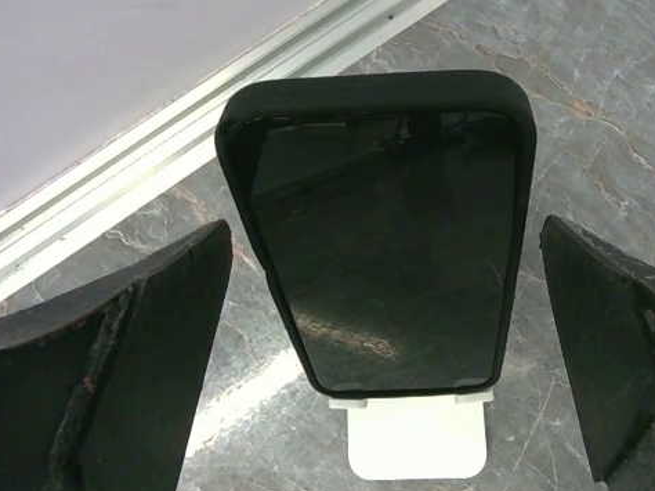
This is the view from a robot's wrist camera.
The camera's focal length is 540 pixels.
lateral correction for the small white stand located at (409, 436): right
gripper tip distance to the black phone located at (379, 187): 21 millimetres
